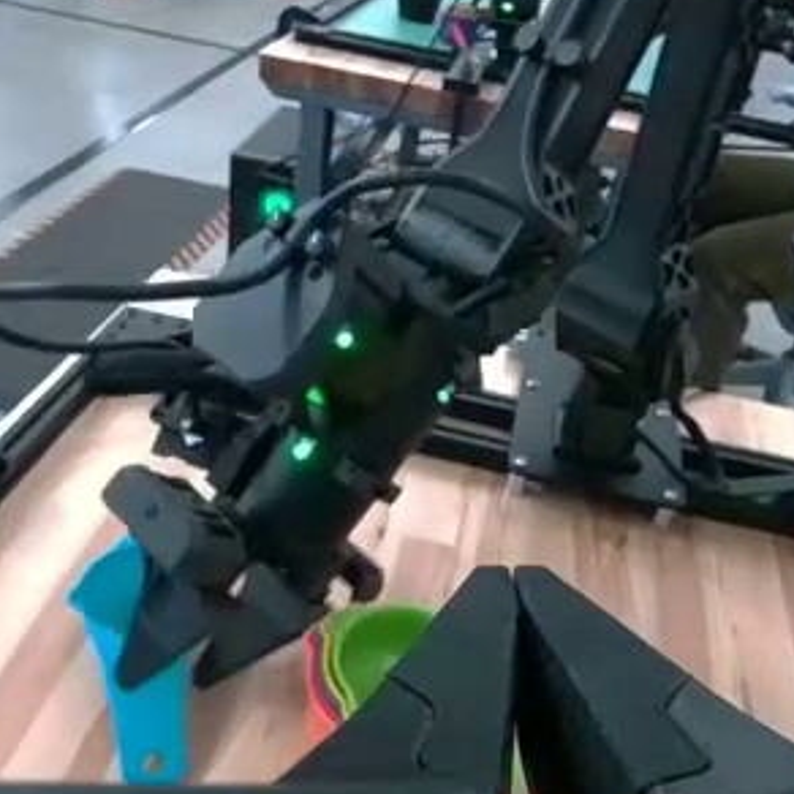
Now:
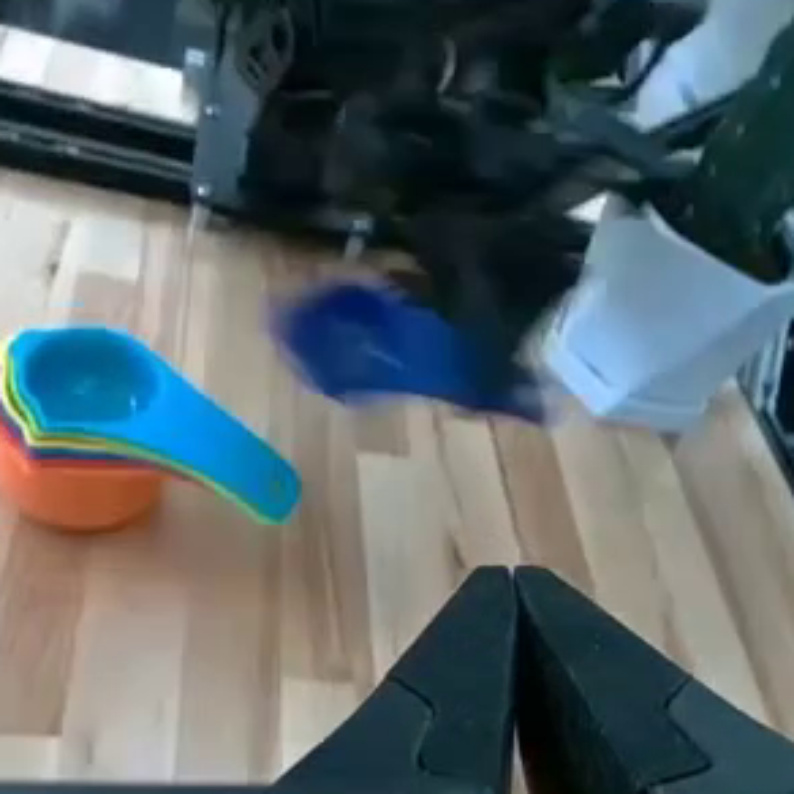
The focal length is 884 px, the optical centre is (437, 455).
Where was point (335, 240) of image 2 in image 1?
[644, 508]
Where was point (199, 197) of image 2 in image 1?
[516, 465]
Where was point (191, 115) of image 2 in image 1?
[514, 388]
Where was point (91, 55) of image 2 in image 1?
hidden
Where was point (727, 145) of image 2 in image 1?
out of view
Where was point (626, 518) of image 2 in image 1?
out of view
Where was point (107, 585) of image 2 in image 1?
out of view
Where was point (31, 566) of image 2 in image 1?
out of view
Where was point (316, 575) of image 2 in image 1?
out of view
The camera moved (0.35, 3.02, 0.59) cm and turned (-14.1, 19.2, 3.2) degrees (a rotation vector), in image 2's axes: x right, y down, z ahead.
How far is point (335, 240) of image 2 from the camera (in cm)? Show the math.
Same point in image 1: (644, 508)
Lens distortion: small
With the camera's turn undone = (644, 508) rotated by (14.1, -19.2, -3.2) degrees = (340, 284)
Parallax in y = 284 − 240 = 44 px
Pixels from centre = 284 − 455 = -171 px
Depth = (focal length × move down − pixels from centre × move ahead) / parallax = (884 × 3.02 − (-171) × 0.59) / 44 = (2669.68 − (-100.89)) / 44 = 2770.57 / 44 = 63.0 cm
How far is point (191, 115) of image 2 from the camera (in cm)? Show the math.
Same point in image 1: (514, 388)
Lens distortion: small
With the camera's turn undone = (514, 388) rotated by (14.1, -19.2, -3.2) degrees = (197, 157)
Parallax in y = 157 − 115 = 42 px
Pixels from centre = 157 − 455 = -298 px
Depth = (focal length × move down − pixels from centre × move ahead) / parallax = (884 × 3.02 − (-298) × 0.59) / 42 = (2669.68 − (-175.82)) / 42 = 2845.5 / 42 = 67.8 cm
